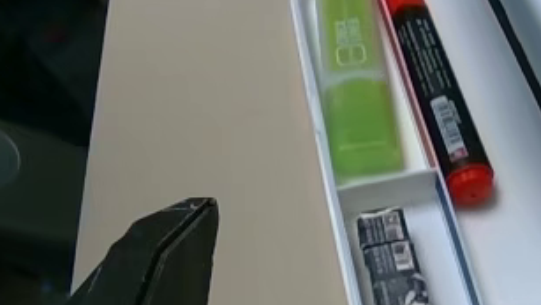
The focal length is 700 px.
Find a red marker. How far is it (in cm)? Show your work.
Location: (452, 134)
Endpoints: (415, 94), (456, 78)
Apparent span = sqrt((456 - 415)**2 + (94 - 78)**2) = 44 px
True span ~ 1.6 cm
Depth = focal length * true span / apparent span = 700 * 1.6 / 44 = 25.5 cm
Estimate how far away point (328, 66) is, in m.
0.282
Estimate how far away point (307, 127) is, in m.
0.269
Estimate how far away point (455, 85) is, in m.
0.259
